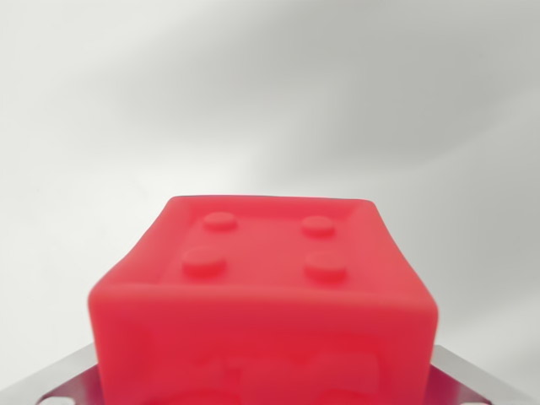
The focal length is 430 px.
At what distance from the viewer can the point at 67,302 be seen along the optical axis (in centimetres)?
24.8

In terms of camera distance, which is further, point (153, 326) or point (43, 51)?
point (43, 51)

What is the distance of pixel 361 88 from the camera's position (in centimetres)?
21.1

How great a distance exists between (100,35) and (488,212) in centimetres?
21.5

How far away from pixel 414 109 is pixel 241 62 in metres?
0.089

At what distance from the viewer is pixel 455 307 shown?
24.5 cm

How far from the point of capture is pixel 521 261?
0.236 meters

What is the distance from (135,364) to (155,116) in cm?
16.6

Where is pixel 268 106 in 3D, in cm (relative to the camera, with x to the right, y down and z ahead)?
(-0.4, -4.9, 21.5)

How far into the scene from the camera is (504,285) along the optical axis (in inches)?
9.48

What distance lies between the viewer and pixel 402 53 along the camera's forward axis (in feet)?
0.675

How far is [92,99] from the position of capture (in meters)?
0.215

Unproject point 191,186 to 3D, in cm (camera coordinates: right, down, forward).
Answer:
(-4.5, -0.9, 22.7)

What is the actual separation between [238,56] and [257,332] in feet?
0.549

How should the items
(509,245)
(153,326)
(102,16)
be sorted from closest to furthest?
(153,326), (102,16), (509,245)

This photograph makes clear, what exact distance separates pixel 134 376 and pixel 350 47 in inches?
7.04

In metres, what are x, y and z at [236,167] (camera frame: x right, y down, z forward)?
(-0.021, -0.019, 0.224)

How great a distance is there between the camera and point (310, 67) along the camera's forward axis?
0.209 meters

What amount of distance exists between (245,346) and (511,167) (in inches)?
7.92

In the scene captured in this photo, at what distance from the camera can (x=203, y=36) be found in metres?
0.205

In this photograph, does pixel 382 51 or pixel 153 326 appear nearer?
pixel 153 326

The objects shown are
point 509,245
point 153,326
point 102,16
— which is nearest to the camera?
point 153,326
